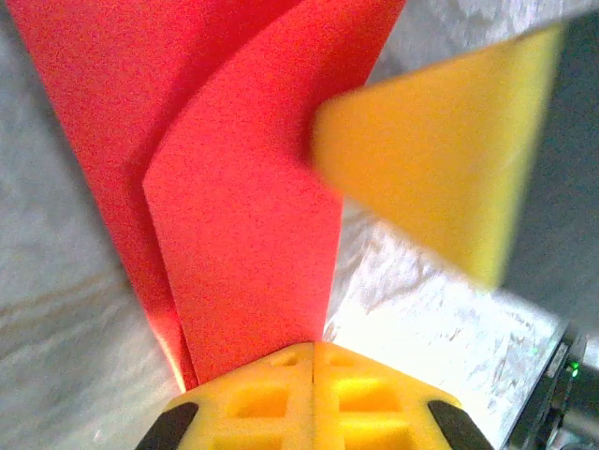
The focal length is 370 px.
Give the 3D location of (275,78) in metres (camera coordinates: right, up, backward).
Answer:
(-0.005, 0.027, -0.068)

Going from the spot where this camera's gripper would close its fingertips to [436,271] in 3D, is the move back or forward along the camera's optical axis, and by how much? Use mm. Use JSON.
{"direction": "forward", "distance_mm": 44}

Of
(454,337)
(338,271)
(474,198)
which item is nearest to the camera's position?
(474,198)

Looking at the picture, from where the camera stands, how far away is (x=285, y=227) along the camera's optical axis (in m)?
0.077

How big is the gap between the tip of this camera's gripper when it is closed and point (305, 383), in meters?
0.024

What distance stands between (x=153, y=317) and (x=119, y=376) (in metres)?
0.012

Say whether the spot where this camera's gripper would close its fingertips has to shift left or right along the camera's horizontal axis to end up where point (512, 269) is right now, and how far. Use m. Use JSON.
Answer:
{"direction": "right", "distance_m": 0.029}

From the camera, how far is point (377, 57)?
8.4cm

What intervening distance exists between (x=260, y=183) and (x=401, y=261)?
0.066 meters

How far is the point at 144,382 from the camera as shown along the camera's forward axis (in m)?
0.066

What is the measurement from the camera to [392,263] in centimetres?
11.6

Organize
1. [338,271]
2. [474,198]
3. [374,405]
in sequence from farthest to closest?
[338,271], [374,405], [474,198]

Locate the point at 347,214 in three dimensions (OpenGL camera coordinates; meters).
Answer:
(0.011, 0.003, -0.096)

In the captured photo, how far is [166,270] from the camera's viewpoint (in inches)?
2.47

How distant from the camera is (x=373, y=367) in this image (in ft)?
0.248

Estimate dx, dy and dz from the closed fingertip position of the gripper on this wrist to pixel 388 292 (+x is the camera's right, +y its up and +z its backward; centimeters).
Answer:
(2.6, 1.3, -2.5)

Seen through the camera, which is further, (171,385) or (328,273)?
(328,273)

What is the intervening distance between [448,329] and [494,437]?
14.6 centimetres

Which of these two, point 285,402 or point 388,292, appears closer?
point 285,402

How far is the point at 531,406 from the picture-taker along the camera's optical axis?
0.963 feet

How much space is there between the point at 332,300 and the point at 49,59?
7.8 cm

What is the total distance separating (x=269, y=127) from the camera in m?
0.069

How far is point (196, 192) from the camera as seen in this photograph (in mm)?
62

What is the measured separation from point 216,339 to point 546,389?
0.341 metres

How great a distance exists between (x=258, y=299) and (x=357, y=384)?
26 mm

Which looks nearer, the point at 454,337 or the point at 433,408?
the point at 433,408

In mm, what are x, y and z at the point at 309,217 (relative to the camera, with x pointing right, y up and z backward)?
(1, 2, -81)
